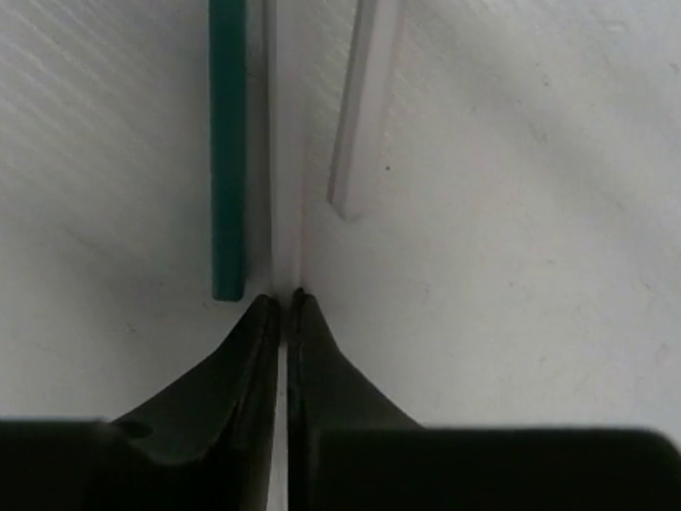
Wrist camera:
Operator: What's the camera depth reading for point (230,368)?
A: 4.9 cm
B: 19.7 cm
C: 39.3 cm
D: 9.8 cm
Robot: D
Operator: Looking at this photo, what's the depth of point (630,368)?
A: 9.8 cm
B: 16.2 cm
C: 5.9 cm
D: 3.5 cm
Robot: B
Operator: What is the direct line distance between point (277,237) and point (388,132)?
A: 1.8 cm
B: 5.8 cm
C: 3.2 cm
D: 1.0 cm
Robot: C
